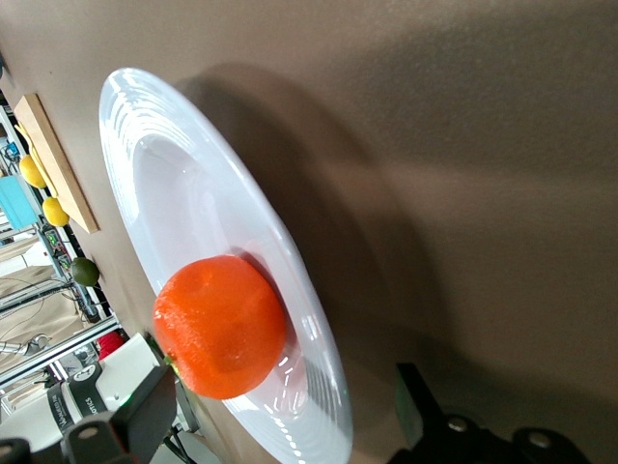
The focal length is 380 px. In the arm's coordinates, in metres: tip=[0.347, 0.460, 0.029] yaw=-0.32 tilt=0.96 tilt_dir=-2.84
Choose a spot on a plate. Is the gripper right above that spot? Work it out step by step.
Plate: at (191, 205)
Where the gripper would land: (334, 334)
Error right in the image ≈ -0.108 m
Error up in the image ≈ 0.028 m
Image right, in the arm's axes = (cos(yaw), sin(yaw)) = (cos(-0.32), sin(-0.32)) = (0.949, -0.315)
Image up, in the arm's axes = (-sin(yaw), cos(yaw)) = (0.315, 0.949)
Move = error right × image right + error up × image up = -0.108 × (0.949, -0.315) + 0.028 × (0.315, 0.949) = (-0.094, 0.061) m
Target = tip + move = (0.347, 0.460) + (-0.094, 0.061) = (0.253, 0.521) m
Distance to move = √((-0.094)² + 0.061²) = 0.112 m
Lined up (within 0.02 m)? 0.112 ≥ 0.02, so no
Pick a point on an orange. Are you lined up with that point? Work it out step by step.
Orange: at (219, 318)
Where the gripper would land: (334, 334)
Error right in the image ≈ -0.034 m
Error up in the image ≈ 0.012 m
Image right, in the arm's axes = (cos(yaw), sin(yaw)) = (cos(-0.32), sin(-0.32)) = (0.949, -0.315)
Image up, in the arm's axes = (-sin(yaw), cos(yaw)) = (0.315, 0.949)
Move = error right × image right + error up × image up = -0.034 × (0.949, -0.315) + 0.012 × (0.315, 0.949) = (-0.028, 0.022) m
Target = tip + move = (0.347, 0.460) + (-0.028, 0.022) = (0.319, 0.482) m
Distance to move = √((-0.028)² + 0.022²) = 0.036 m
Lined up (within 0.02 m)? 0.036 ≥ 0.02, so no
